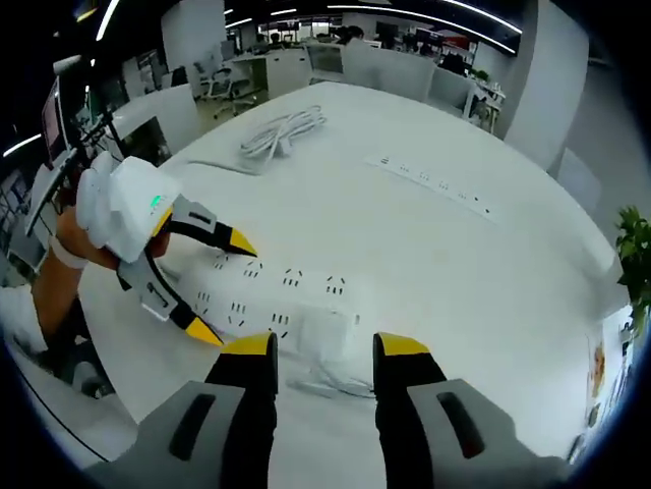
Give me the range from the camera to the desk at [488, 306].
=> 216 millimeters
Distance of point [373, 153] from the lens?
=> 400 millimeters
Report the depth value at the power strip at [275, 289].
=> 204 millimeters
